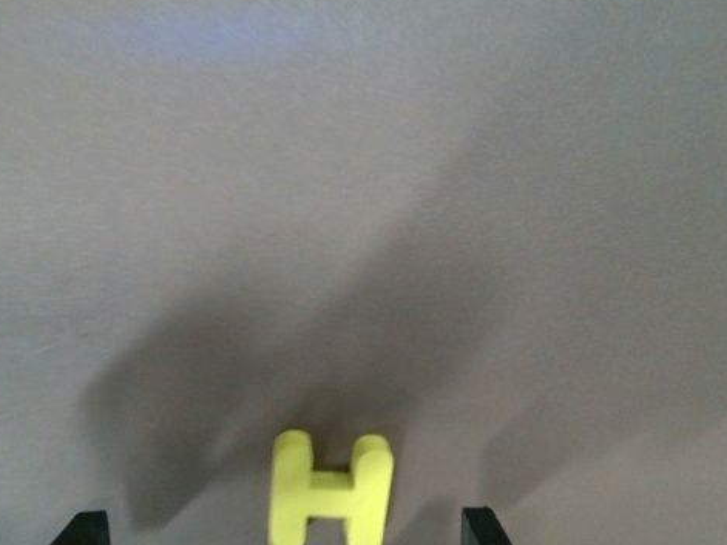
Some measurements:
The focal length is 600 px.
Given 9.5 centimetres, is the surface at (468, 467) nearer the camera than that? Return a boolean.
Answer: false
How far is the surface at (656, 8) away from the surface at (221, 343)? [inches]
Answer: 5
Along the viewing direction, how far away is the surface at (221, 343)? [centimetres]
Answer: 15
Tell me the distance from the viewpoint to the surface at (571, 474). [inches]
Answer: 6
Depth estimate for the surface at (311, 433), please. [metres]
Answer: 0.15
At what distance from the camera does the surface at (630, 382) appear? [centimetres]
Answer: 16
